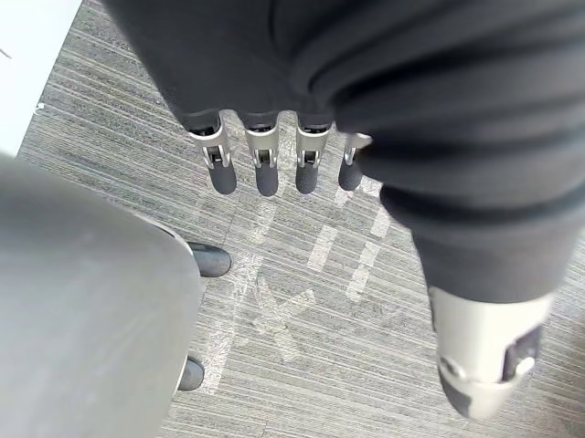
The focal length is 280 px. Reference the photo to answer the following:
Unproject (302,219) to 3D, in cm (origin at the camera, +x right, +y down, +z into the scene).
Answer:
(0.5, -1.4, 62.2)

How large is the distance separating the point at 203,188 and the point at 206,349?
0.345 meters

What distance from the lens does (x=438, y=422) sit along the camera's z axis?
710 millimetres

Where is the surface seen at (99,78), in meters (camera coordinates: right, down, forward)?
(-0.379, -0.276, 0.518)

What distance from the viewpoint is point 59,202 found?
139 millimetres

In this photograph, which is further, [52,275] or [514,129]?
[52,275]

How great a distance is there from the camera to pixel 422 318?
693 mm

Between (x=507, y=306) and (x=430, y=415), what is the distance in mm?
856

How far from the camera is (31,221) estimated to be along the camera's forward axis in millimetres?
120

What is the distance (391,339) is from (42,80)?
84.5cm

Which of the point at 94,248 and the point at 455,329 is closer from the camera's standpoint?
the point at 455,329

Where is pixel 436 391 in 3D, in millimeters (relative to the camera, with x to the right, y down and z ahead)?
(352, 431, 707)

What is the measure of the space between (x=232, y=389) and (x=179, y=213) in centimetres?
40.0

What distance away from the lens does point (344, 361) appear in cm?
65.2

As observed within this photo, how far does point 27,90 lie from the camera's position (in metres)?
0.404

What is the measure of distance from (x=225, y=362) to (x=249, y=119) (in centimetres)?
60.7

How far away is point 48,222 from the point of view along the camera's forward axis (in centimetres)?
12.7

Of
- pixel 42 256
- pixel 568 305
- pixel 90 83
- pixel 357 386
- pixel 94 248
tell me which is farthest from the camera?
pixel 568 305

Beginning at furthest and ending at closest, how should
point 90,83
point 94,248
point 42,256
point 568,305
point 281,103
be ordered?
point 568,305 > point 90,83 > point 94,248 > point 42,256 > point 281,103

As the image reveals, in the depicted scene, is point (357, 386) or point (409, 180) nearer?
point (409, 180)

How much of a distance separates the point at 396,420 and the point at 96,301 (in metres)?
0.787

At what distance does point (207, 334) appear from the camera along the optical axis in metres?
0.587

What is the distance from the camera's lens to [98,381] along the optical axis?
0.136 m
